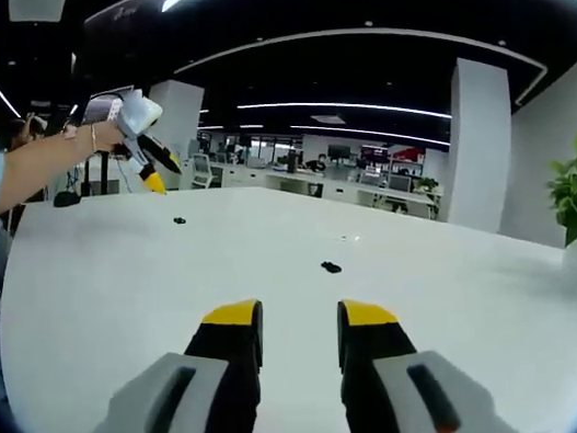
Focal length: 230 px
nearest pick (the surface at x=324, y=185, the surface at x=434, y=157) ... surface at x=324, y=185
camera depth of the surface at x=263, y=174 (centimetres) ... 291
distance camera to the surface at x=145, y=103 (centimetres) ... 32
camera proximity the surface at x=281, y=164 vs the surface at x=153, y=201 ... surface at x=153, y=201
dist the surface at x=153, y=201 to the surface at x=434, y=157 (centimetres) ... 456
